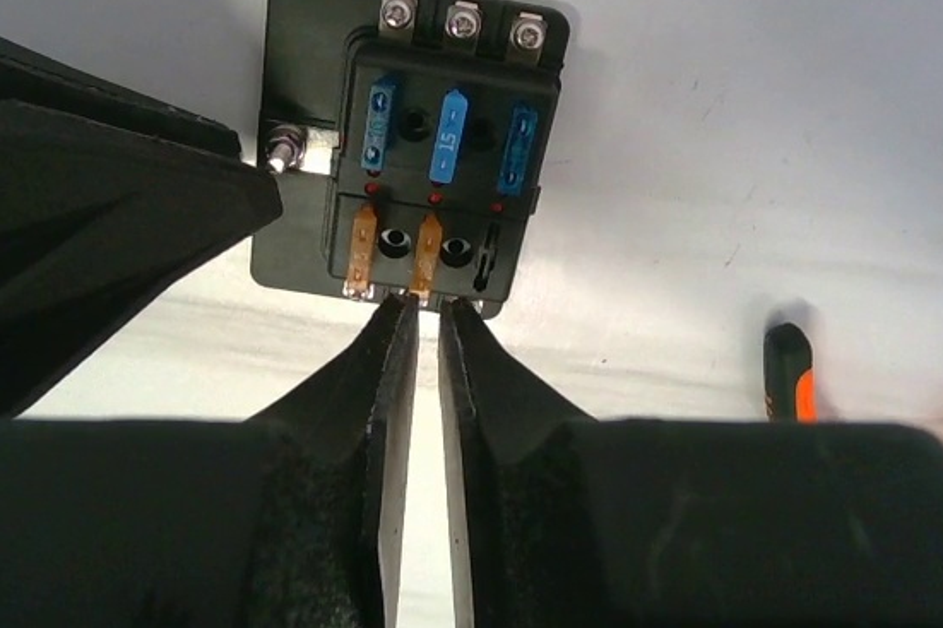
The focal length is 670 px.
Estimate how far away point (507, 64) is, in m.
0.15
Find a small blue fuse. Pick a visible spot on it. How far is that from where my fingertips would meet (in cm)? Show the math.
Where the fingertips would meet: at (413, 310), depth ≈ 14.9 cm
Small blue fuse: at (456, 105), depth ≈ 13.9 cm
Forward = object depth - fingertip depth = 13.9 - 14.9 = -1.0 cm
Right of the fingertips ≈ 0.9 cm
Down from the fingertips ≈ -4.4 cm
Straight-line distance = √(forward² + right² + down²) = √((-1.0)² + 0.9² + (-4.4)²) = 4.6 cm
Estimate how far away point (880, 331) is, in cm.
19.6
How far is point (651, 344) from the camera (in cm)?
19.9
